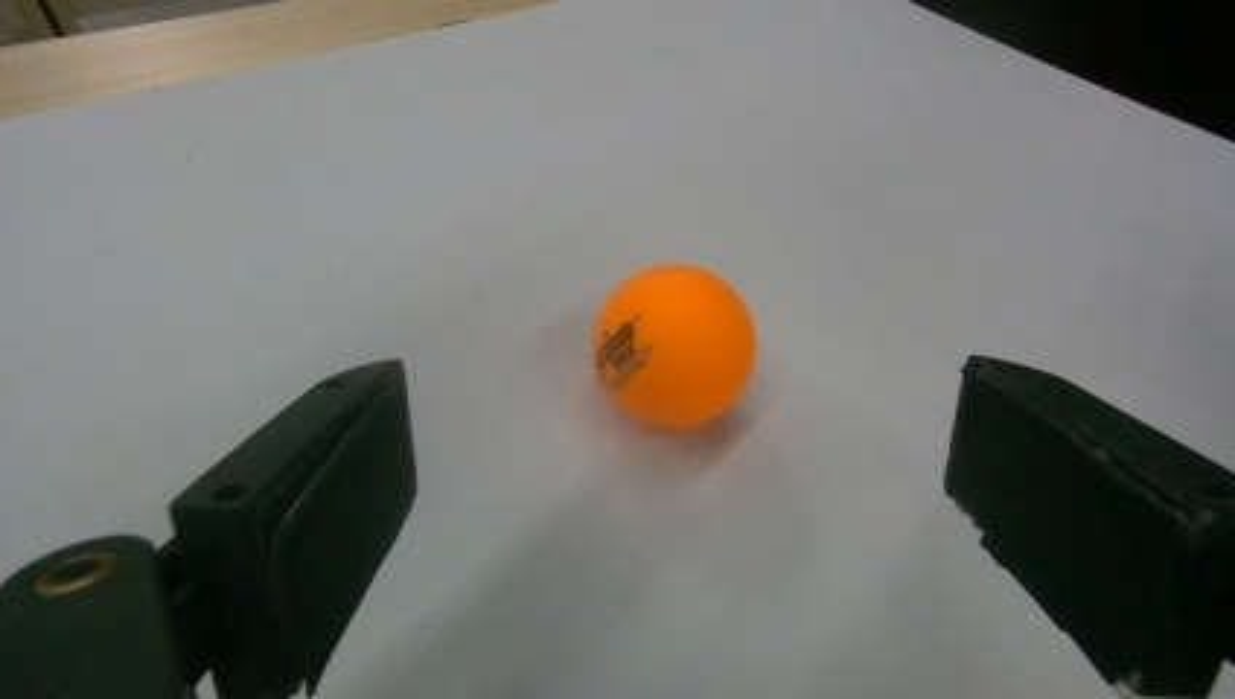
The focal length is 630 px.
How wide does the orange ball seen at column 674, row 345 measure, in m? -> around 0.04 m
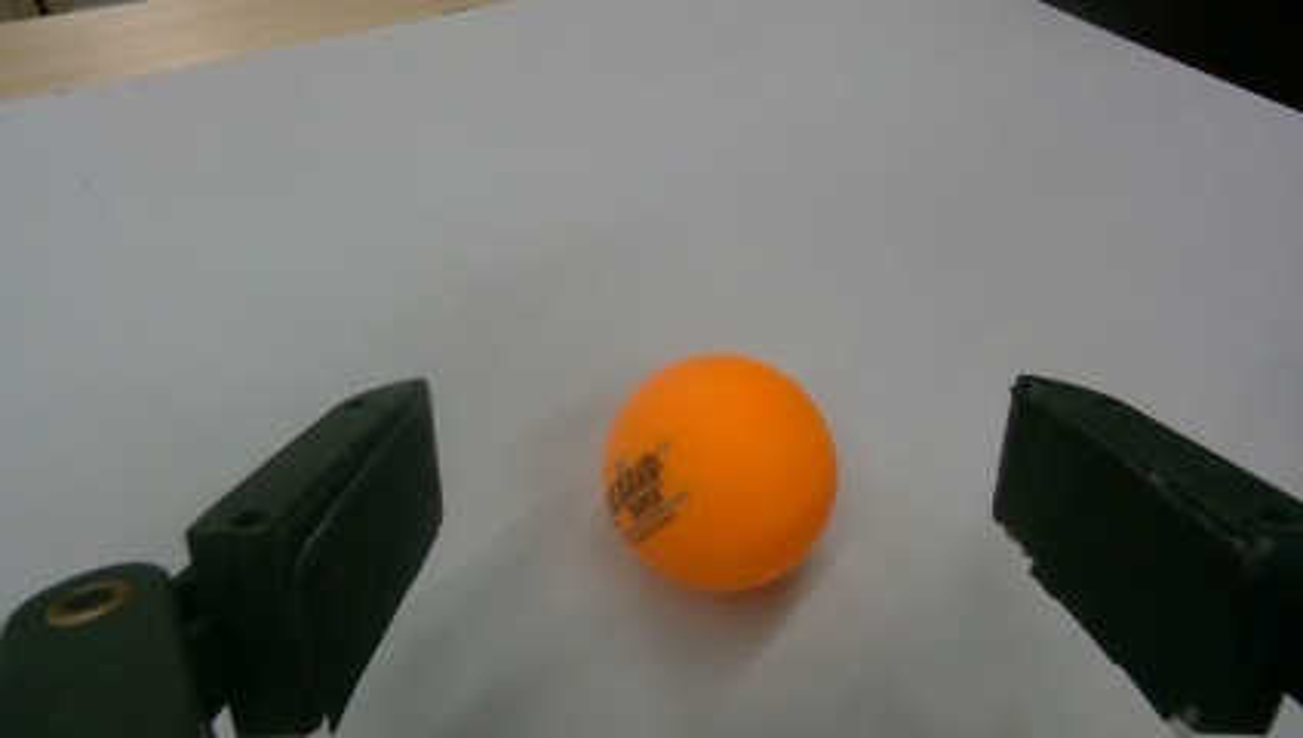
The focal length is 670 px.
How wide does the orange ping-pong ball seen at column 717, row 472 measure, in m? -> around 0.04 m
